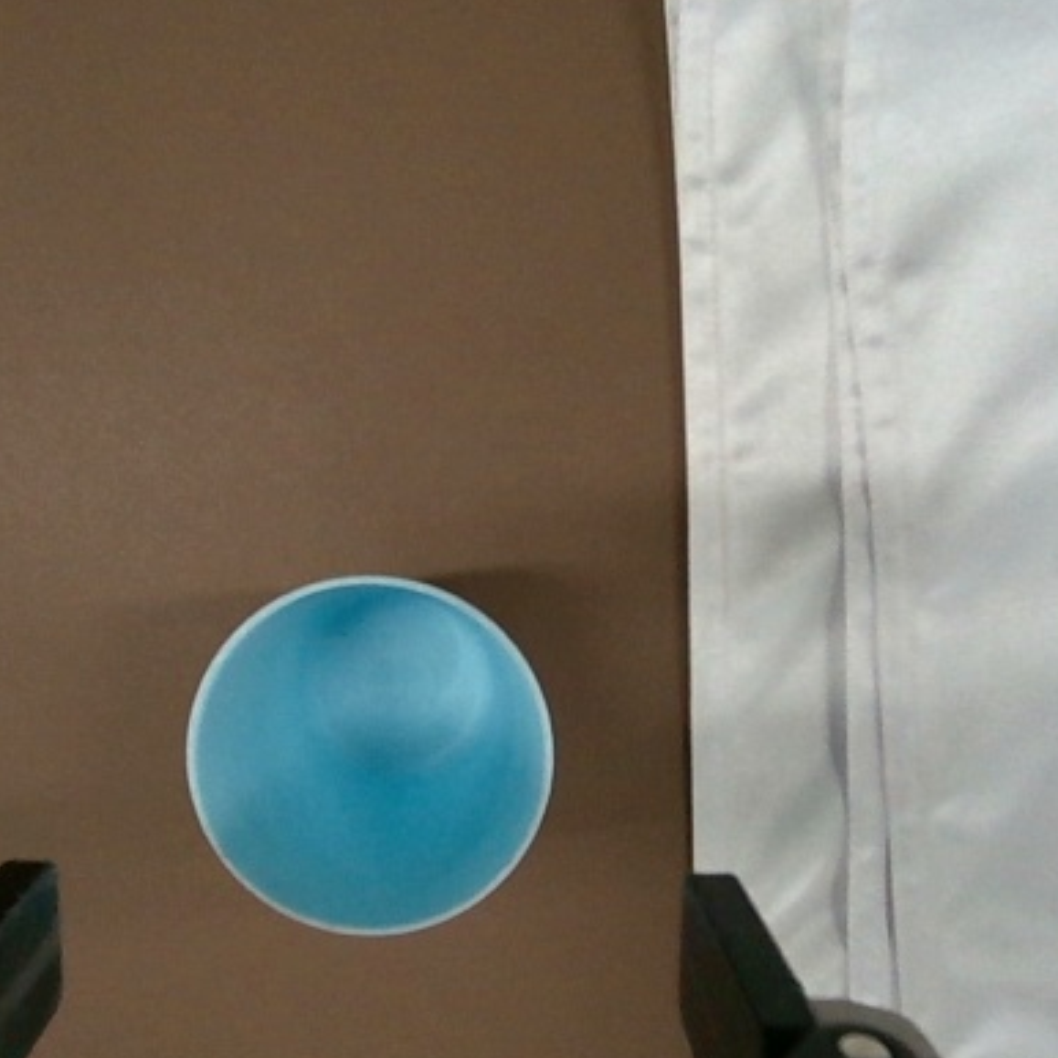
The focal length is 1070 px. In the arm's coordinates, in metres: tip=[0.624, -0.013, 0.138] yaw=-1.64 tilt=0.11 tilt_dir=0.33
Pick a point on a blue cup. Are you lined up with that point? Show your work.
Blue cup: at (371, 724)
Going straight down, the gripper lands at: (424, 742)
Offset right in the picture ~ -0.015 m
Offset up in the picture ~ 0.005 m
Picture right, in the arm's axes = (cos(yaw), sin(yaw)) = (cos(-1.64), sin(-1.64)) = (-0.069, -0.998)
Picture up, in the arm's axes = (-sin(yaw), cos(yaw)) = (0.998, -0.069)
Move = offset right * picture right + offset up * picture up = -0.015 * (-0.069, -0.998) + 0.005 * (0.998, -0.069) = (0.006, 0.015) m
Goal = tip + move = (0.624, -0.013) + (0.006, 0.015) = (0.630, 0.002) m
Length of the move = sqrt(0.006**2 + 0.015**2) = 0.016 m
Lined up (within 0.02 m)? 0.016 < 0.02, so yes
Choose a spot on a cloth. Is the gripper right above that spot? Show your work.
Cloth: at (993, 121)
Going straight down, the gripper lands at: (424, 742)
Offset right in the picture ~ 0.160 m
Offset up in the picture ~ 0.170 m
Picture right, in the arm's axes = (cos(yaw), sin(yaw)) = (cos(-1.64), sin(-1.64)) = (-0.069, -0.998)
Picture up, in the arm's axes = (-sin(yaw), cos(yaw)) = (0.998, -0.069)
Move = offset right * picture right + offset up * picture up = 0.160 * (-0.069, -0.998) + 0.170 * (0.998, -0.069) = (0.159, -0.171) m
Goal = tip + move = (0.624, -0.013) + (0.159, -0.171) = (0.783, -0.184) m
Length of the move = sqrt(0.159**2 + (-0.171)**2) = 0.233 m
Lined up (within 0.02 m)? 0.233 >= 0.02, so no
